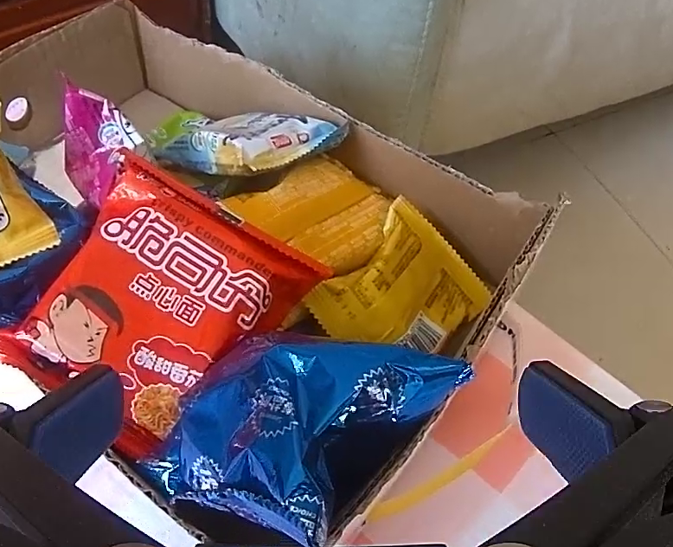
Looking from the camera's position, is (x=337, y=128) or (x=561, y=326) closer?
(x=337, y=128)

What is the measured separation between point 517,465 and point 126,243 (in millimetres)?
199

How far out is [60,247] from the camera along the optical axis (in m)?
0.236

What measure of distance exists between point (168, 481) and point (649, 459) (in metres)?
0.164

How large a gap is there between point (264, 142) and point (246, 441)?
15.9 centimetres

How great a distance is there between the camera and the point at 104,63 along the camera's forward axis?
367 mm

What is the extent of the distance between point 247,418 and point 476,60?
421 millimetres

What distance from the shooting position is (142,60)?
39.1 cm

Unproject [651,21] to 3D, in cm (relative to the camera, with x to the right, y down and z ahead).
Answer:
(34.0, -26.2, 59.4)

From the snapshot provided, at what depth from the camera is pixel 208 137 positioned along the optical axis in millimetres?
299

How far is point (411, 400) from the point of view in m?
0.188

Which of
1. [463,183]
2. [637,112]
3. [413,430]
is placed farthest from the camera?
[637,112]

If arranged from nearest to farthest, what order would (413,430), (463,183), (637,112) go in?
(413,430) → (463,183) → (637,112)

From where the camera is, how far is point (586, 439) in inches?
3.92

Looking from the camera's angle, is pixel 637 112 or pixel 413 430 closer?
pixel 413 430

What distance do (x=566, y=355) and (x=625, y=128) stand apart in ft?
2.422

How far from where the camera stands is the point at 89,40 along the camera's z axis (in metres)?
0.350

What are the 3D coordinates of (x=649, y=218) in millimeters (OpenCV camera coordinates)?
(434, -69, 821)

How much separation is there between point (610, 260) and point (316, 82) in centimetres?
46.4

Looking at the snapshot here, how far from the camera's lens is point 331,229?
0.944ft

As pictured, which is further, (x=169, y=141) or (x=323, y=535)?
(x=169, y=141)

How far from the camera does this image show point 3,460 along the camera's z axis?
0.073 meters

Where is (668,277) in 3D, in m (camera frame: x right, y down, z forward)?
(0.435, 0.012, 0.770)
